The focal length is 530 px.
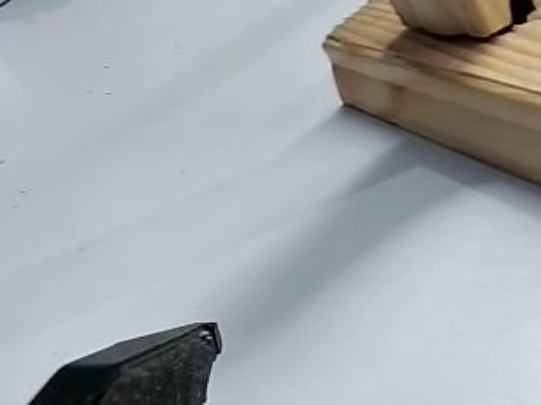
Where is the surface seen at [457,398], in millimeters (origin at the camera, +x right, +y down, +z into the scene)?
(40, 42, 105)

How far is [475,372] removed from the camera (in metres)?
0.108

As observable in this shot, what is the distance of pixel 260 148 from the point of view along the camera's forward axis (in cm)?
23.0

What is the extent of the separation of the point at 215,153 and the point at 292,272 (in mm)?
97

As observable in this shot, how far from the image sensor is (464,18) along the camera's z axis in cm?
15.2

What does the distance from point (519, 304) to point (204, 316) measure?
93 mm

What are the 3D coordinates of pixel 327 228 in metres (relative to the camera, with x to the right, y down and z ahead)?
(0.018, 0.008, 0.169)

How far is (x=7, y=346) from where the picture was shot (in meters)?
0.204

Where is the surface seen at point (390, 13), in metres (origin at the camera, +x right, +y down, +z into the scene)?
(0.042, -0.064, 0.194)

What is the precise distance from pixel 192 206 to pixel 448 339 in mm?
129

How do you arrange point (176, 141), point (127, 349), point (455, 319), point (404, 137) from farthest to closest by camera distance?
point (176, 141)
point (404, 137)
point (455, 319)
point (127, 349)

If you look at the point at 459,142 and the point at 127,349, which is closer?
the point at 127,349

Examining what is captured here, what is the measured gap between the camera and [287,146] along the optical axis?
8.70 inches

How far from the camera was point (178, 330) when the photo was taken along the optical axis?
0.096 m

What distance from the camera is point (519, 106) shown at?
0.431ft

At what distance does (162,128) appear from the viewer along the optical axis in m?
0.289

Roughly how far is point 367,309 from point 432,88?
6.9 centimetres

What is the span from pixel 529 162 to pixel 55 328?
16.6cm

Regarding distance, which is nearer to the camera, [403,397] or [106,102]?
[403,397]

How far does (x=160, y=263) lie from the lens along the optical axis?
19.9 cm

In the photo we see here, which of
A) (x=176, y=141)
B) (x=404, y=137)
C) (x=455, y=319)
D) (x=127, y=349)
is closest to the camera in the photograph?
(x=127, y=349)

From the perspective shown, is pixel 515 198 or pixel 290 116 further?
pixel 290 116

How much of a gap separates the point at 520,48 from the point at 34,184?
0.253 m
